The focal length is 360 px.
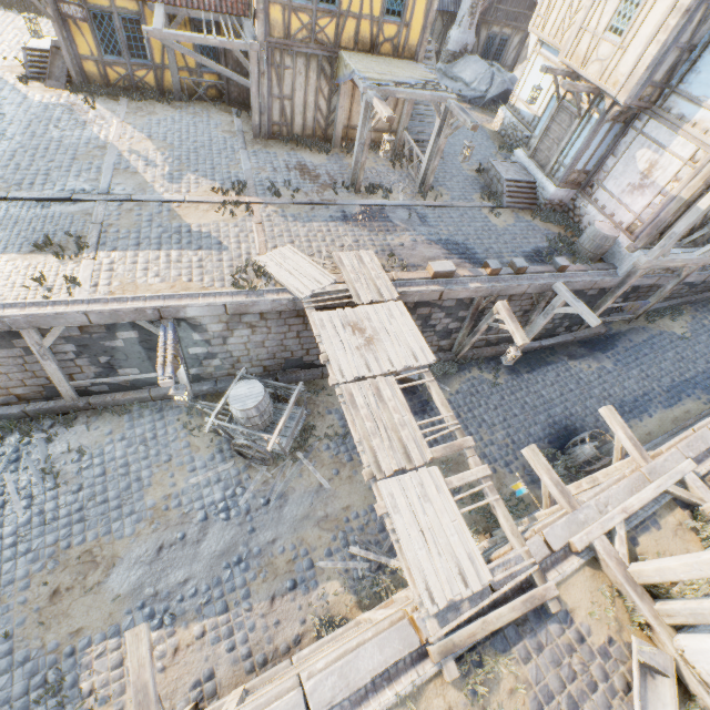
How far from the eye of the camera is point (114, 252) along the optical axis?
889cm

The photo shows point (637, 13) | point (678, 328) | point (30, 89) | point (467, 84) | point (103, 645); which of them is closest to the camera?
point (103, 645)

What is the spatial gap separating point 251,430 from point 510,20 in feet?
93.4

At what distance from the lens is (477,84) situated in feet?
69.2

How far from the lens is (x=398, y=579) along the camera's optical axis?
341 inches

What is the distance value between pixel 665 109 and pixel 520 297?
690 cm

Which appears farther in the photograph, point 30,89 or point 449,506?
point 30,89

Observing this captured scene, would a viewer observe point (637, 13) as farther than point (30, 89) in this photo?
No

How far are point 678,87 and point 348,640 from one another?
54.1ft

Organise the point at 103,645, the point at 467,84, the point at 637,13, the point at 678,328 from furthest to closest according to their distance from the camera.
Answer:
the point at 467,84
the point at 678,328
the point at 637,13
the point at 103,645

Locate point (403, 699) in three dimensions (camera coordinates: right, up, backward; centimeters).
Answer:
(67, -477, -492)

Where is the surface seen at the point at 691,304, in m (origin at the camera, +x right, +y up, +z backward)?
(14.94, 2.24, -15.75)

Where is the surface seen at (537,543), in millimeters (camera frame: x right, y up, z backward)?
(3279, -3379, -6379)

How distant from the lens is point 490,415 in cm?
1202

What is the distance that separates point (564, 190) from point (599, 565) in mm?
12983

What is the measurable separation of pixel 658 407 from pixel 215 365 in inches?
607

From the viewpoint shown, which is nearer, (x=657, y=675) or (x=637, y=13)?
(x=657, y=675)

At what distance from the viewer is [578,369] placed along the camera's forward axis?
13.8 metres

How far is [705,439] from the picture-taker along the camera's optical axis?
8547 millimetres

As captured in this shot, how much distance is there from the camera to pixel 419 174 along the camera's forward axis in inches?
531

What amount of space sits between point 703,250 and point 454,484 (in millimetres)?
12885

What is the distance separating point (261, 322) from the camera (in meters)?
9.54

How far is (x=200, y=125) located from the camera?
1353cm
